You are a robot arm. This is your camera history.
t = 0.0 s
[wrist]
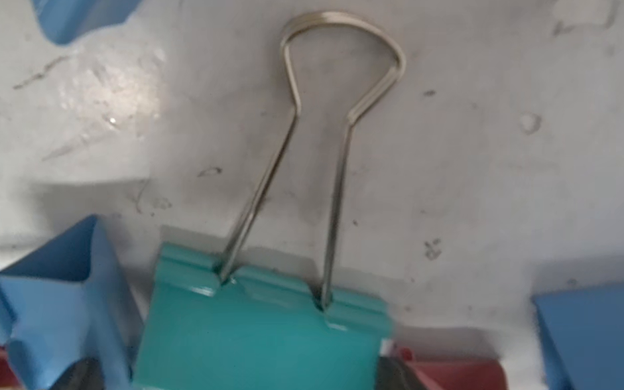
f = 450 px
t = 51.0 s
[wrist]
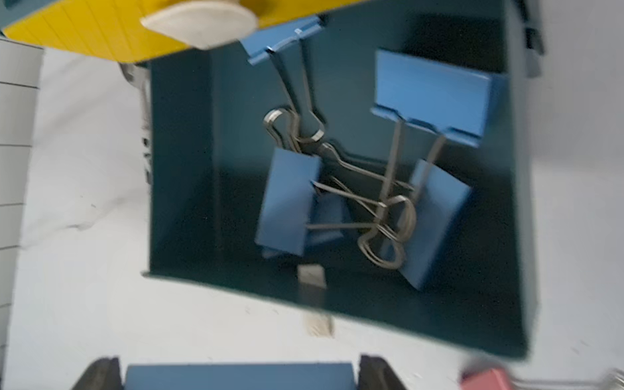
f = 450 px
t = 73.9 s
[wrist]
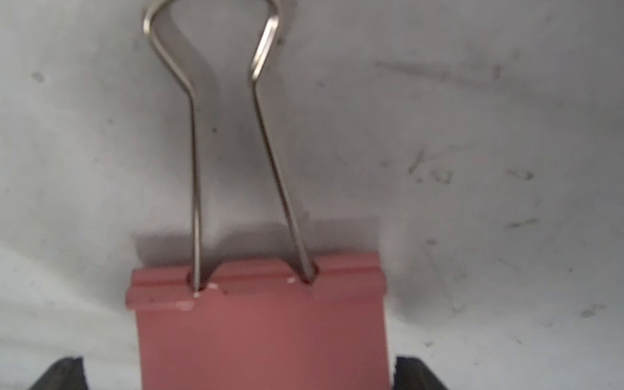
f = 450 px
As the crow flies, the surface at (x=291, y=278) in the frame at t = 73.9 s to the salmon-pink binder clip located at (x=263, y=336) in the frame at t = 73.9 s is 1.3 cm.
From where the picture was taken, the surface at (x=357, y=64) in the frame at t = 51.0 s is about 24.3 cm away.
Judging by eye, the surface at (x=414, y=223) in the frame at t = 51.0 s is 21.6 cm from the camera.
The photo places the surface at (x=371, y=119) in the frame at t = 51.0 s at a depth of 24.0 cm.
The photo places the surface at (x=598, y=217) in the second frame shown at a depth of 26.9 cm.
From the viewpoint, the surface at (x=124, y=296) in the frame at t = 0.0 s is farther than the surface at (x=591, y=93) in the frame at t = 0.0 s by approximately 2.1 cm.
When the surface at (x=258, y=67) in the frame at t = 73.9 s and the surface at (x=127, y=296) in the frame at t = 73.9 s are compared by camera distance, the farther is the surface at (x=127, y=296) in the frame at t = 73.9 s.
